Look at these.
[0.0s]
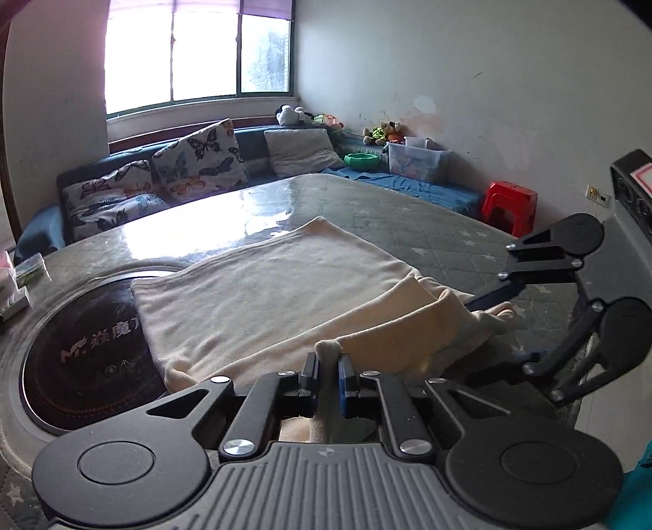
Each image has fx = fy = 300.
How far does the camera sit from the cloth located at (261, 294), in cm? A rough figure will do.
30 cm
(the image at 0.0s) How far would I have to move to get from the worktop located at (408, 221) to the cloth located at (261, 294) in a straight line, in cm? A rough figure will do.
31 cm
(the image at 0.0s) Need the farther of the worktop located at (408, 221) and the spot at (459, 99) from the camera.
the spot at (459, 99)
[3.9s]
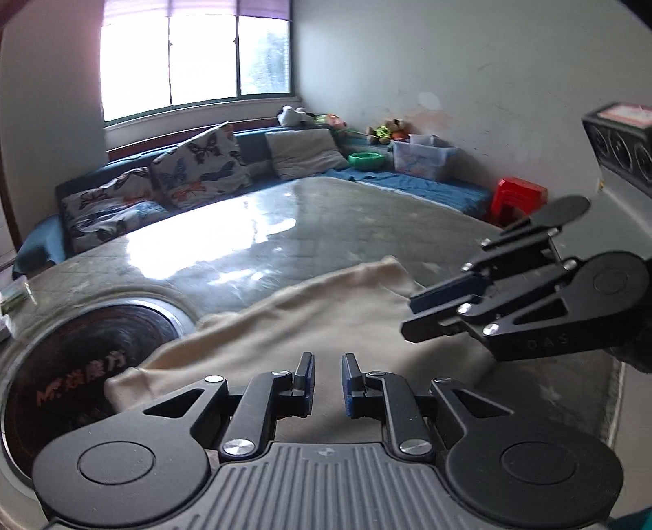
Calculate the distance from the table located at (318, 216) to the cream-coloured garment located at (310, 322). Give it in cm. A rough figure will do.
30 cm
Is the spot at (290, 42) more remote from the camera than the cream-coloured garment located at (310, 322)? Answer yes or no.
yes
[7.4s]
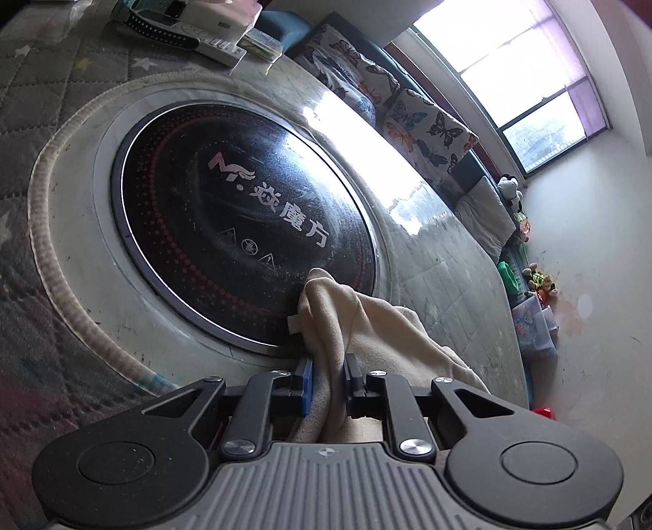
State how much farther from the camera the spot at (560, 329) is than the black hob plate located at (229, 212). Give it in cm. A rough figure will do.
159 cm
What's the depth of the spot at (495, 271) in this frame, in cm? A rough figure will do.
70 cm
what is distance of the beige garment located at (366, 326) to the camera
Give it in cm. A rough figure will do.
19 cm
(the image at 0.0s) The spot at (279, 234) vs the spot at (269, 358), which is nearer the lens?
the spot at (269, 358)
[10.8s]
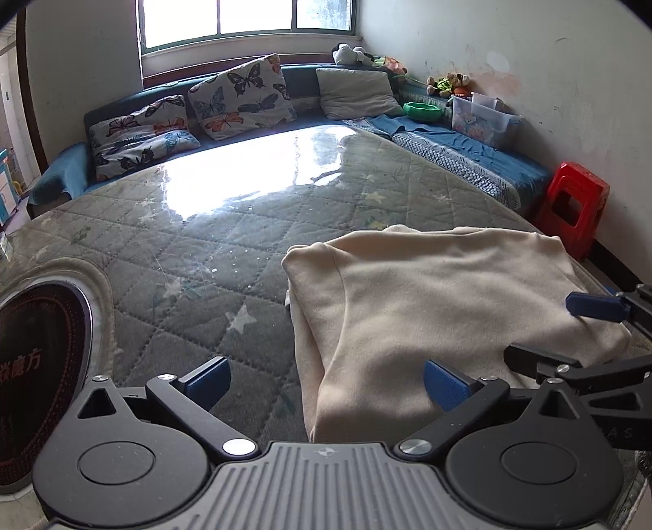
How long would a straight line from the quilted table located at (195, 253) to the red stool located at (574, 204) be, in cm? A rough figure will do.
179 cm
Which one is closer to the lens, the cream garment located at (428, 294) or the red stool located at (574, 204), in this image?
the cream garment
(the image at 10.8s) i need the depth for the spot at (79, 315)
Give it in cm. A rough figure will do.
21 cm
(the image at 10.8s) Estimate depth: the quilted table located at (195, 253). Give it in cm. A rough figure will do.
26 cm
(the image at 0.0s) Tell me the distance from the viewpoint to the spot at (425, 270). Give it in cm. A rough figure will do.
36 cm
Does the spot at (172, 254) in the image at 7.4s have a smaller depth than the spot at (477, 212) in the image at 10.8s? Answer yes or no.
yes
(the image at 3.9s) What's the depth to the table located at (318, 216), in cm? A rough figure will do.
50 cm
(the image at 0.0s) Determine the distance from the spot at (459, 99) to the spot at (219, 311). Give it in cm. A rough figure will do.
228 cm
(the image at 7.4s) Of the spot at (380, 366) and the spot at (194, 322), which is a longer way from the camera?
the spot at (380, 366)
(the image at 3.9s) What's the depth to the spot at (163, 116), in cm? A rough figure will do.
208 cm
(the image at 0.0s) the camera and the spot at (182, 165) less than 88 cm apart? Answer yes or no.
no
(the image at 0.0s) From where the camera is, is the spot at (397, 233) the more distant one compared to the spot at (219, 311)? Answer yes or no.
yes
